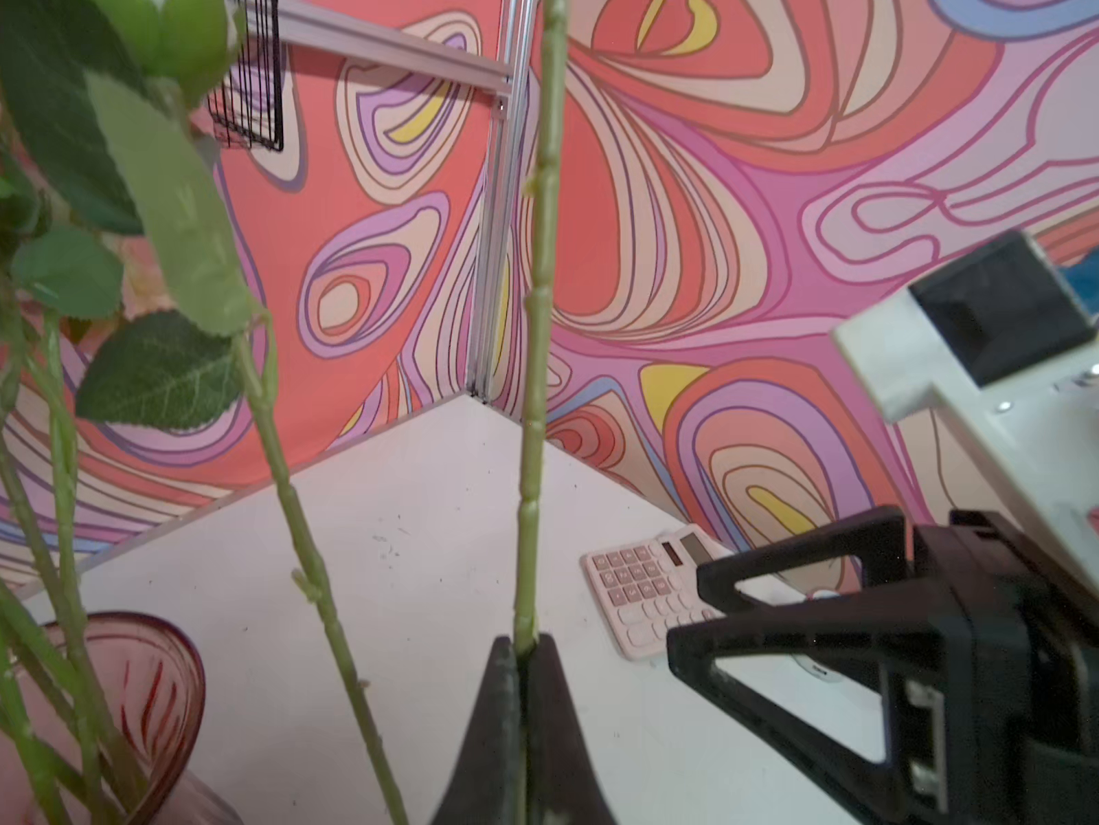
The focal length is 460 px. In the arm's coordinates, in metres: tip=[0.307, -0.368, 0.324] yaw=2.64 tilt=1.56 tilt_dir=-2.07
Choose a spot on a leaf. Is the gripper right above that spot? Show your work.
Leaf: at (163, 370)
Where the gripper would land: (512, 666)
Offset right in the image ≈ -0.090 m
Offset up in the image ≈ 0.042 m
Image right, in the arm's axes = (cos(yaw), sin(yaw)) = (cos(2.64), sin(2.64)) = (-0.877, 0.481)
Image up, in the arm's axes = (-sin(yaw), cos(yaw)) = (-0.481, -0.877)
Move = offset right × image right + offset up × image up = -0.090 × (-0.877, 0.481) + 0.042 × (-0.481, -0.877) = (0.059, -0.080) m
Goal = tip + move = (0.307, -0.368) + (0.059, -0.080) = (0.366, -0.448) m
Length of the move = √(0.059² + (-0.080)²) = 0.099 m
Lined up (within 0.02 m)? 0.099 ≥ 0.02, so no
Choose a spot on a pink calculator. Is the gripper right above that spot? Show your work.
Pink calculator: at (640, 577)
Where the gripper would land: (512, 666)
Offset right in the image ≈ 0.184 m
Offset up in the image ≈ 0.304 m
Image right, in the arm's axes = (cos(yaw), sin(yaw)) = (cos(2.64), sin(2.64)) = (-0.877, 0.481)
Image up, in the arm's axes = (-sin(yaw), cos(yaw)) = (-0.481, -0.877)
Move = offset right × image right + offset up × image up = 0.184 × (-0.877, 0.481) + 0.304 × (-0.481, -0.877) = (-0.308, -0.178) m
Goal = tip + move = (0.307, -0.368) + (-0.308, -0.178) = (-0.001, -0.546) m
Length of the move = √((-0.308)² + (-0.178)²) = 0.356 m
Lined up (within 0.02 m)? 0.356 ≥ 0.02, so no
